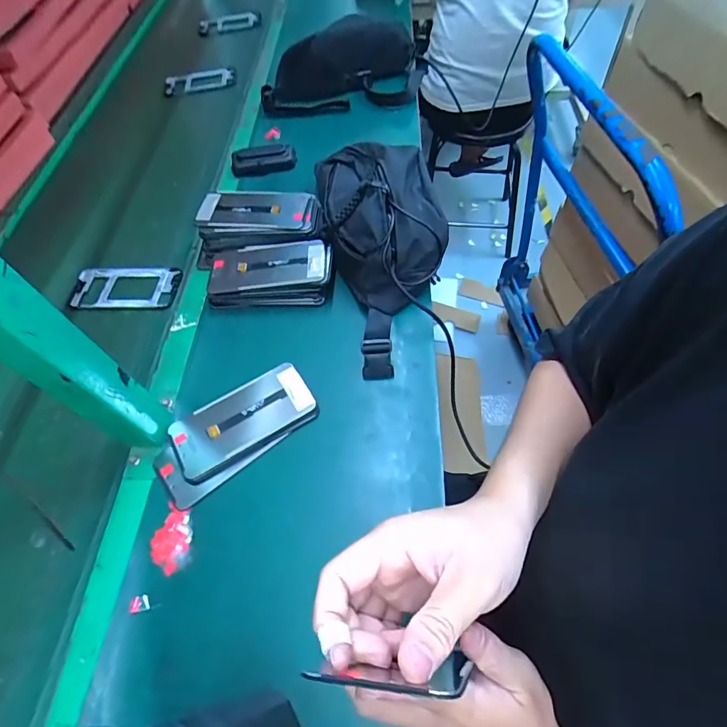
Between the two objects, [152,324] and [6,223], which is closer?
[152,324]

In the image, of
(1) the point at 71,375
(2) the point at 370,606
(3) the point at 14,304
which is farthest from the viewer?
(1) the point at 71,375

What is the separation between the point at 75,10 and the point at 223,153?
0.520 meters

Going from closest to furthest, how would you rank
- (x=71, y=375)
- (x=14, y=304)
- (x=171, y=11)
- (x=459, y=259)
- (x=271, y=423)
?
(x=14, y=304) → (x=71, y=375) → (x=271, y=423) → (x=171, y=11) → (x=459, y=259)

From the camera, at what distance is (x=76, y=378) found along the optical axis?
1.176 feet

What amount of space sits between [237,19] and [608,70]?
4.676ft

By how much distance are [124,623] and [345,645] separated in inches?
11.74

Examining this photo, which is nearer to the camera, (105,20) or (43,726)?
(43,726)

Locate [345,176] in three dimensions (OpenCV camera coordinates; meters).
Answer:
(-0.025, -0.260, 0.605)

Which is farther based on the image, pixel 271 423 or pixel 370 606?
pixel 271 423

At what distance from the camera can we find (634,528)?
9.48 inches

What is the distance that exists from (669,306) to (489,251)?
1.545 m

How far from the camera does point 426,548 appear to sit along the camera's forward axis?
9.57 inches

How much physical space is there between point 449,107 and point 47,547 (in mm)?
1321

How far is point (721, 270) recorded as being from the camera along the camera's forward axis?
218mm

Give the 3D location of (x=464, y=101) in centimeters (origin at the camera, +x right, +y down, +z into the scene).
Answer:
(28.0, -72.4, 120.3)

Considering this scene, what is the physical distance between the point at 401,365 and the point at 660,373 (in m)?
0.300

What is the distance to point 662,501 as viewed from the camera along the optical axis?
23.0 centimetres

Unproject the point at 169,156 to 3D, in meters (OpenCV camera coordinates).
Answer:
(-0.373, -0.397, 0.837)

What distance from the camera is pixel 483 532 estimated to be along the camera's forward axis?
25.6cm

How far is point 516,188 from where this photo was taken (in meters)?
1.567

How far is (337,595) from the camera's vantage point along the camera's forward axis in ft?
0.748

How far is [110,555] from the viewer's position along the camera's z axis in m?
0.430
